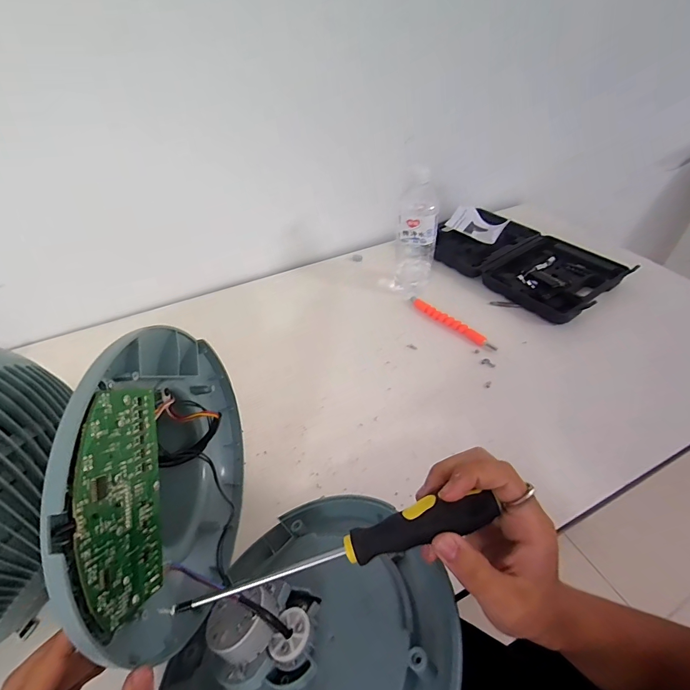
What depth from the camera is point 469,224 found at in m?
0.760

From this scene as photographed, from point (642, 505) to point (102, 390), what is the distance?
5.131 ft

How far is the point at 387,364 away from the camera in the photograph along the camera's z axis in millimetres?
573

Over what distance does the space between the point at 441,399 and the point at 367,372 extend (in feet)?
0.363

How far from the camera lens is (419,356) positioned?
57.8 cm

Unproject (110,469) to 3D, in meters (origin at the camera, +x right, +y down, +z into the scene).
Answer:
(-0.147, 0.078, 0.241)

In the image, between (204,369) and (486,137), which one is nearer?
(204,369)

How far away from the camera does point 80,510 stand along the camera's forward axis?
0.700 feet

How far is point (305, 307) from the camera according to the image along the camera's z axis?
2.105 feet

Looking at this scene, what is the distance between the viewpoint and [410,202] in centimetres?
60.8

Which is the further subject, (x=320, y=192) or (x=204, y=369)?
(x=320, y=192)

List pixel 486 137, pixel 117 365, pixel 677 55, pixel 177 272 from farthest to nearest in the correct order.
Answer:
pixel 486 137 > pixel 177 272 > pixel 677 55 > pixel 117 365

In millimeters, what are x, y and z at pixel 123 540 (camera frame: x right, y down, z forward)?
(-142, 125, 245)

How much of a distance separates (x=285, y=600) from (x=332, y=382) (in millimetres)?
288

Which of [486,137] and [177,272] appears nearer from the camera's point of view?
[177,272]

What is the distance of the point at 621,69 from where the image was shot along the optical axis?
2.316 feet

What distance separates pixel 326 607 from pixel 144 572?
13.5 cm

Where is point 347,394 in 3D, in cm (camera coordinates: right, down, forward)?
(0.3, 6.9, 53.3)

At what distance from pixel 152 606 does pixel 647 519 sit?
4.930 ft

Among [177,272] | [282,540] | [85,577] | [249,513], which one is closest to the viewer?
[85,577]

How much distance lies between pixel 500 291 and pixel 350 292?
260 mm

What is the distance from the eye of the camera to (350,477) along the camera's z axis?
1.455ft

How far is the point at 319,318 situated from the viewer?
0.626 meters
